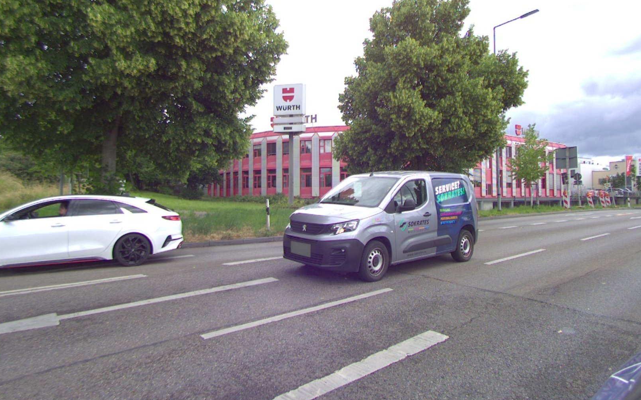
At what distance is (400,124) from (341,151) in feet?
14.5

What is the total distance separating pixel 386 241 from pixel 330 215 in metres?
1.17

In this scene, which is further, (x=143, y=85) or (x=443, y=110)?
(x=443, y=110)

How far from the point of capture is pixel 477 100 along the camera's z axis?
17.2m

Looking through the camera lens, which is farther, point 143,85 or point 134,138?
point 134,138

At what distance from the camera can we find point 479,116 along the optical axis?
17580mm

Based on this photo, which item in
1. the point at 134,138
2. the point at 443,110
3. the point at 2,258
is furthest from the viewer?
the point at 443,110

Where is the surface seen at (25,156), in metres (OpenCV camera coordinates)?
(-8.82, -1.25, 11.46)

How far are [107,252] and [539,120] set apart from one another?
98.4ft

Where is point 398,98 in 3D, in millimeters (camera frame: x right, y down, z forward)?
(3254, -4066, 16339)

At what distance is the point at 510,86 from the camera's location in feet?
62.5

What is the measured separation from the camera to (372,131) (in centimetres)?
1866

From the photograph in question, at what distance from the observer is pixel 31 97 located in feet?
30.0

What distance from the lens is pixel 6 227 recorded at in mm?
6771

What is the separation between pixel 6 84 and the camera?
27.7 ft

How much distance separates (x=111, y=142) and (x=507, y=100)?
1766 cm

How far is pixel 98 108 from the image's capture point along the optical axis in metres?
10.9

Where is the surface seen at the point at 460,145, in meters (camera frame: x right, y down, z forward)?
(7.64, -2.89, 21.68)

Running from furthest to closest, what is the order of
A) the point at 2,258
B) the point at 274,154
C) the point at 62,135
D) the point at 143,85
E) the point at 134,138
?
the point at 274,154
the point at 134,138
the point at 62,135
the point at 143,85
the point at 2,258

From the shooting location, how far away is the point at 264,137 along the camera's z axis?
141 ft

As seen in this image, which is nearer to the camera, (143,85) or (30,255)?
(30,255)

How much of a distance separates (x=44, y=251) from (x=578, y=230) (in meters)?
15.6

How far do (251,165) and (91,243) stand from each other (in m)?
37.3
